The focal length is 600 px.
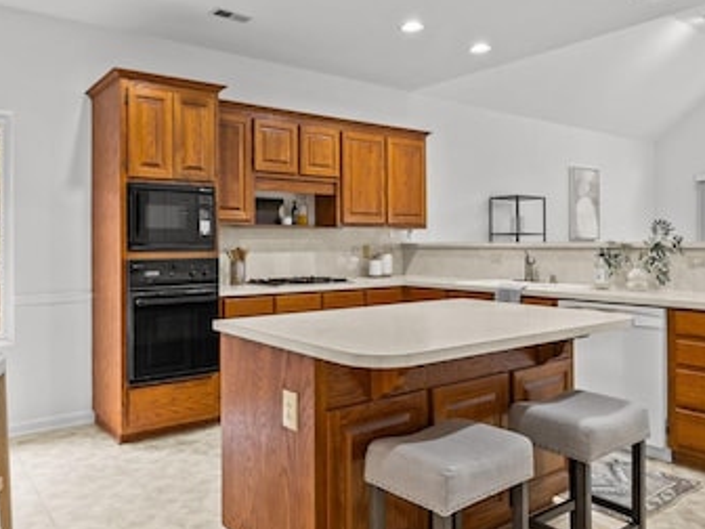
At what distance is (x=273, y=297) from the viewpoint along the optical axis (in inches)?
166

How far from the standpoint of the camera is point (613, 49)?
22.1 feet

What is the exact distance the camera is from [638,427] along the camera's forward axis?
2.29 metres

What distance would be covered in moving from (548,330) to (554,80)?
5433 millimetres

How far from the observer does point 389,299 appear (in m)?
5.25

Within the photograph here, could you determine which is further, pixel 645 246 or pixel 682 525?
pixel 645 246

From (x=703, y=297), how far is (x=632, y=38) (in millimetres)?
4099

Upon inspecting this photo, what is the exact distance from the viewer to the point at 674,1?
408 cm

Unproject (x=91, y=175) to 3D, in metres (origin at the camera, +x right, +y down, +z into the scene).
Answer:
(-1.79, -0.61, 3.93)

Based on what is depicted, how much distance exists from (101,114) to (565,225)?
20.2ft

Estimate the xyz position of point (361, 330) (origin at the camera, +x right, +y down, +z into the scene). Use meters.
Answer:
(0.02, 0.23, 2.13)

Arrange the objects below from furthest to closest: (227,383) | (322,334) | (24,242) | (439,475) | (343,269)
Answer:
1. (343,269)
2. (24,242)
3. (227,383)
4. (322,334)
5. (439,475)

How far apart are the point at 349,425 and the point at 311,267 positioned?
335cm

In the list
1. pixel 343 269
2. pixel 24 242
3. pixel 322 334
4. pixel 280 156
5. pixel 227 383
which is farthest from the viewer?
pixel 343 269

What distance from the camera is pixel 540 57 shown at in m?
6.29

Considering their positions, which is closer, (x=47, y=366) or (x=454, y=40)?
(x=47, y=366)

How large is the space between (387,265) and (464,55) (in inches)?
75.3

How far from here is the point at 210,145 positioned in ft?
12.9

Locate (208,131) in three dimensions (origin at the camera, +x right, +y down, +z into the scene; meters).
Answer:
(-0.97, -0.89, 3.91)

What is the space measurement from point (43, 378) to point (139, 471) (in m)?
1.12

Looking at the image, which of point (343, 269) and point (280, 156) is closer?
point (280, 156)

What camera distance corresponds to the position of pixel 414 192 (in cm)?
570

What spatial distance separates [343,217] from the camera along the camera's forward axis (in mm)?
5114
